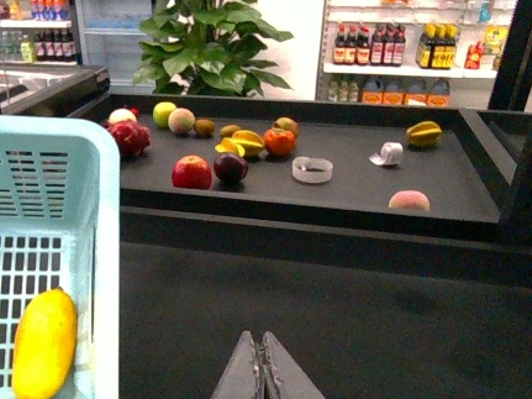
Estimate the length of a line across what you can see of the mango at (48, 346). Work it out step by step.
Real size ~ 6.1 cm
Edge pixels: (15, 345), (74, 348)
Size in pixels = sqrt((74 - 15)**2 + (348 - 345)**2) = 59 px
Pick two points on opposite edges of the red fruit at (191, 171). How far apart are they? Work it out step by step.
Real size ~ 8.8 cm
Edge pixels: (172, 171), (210, 171)
Size in pixels = 210 - 172 = 38 px
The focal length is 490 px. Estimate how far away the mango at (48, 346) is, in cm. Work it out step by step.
Depth = focal length * real size / size in pixels = 490 * 6.1 / 59 = 50.7 cm
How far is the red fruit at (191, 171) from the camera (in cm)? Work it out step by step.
Depth = focal length * real size / size in pixels = 490 * 8.8 / 38 = 113.5 cm
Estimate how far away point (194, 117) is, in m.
1.61
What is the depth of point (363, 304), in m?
0.79
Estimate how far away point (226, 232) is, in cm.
89.1
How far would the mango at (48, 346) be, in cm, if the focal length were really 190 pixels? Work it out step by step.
Depth = focal length * real size / size in pixels = 190 * 6.1 / 59 = 19.6 cm
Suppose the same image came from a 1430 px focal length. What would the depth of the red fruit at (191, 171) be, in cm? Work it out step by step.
Depth = focal length * real size / size in pixels = 1430 * 8.8 / 38 = 331.2 cm
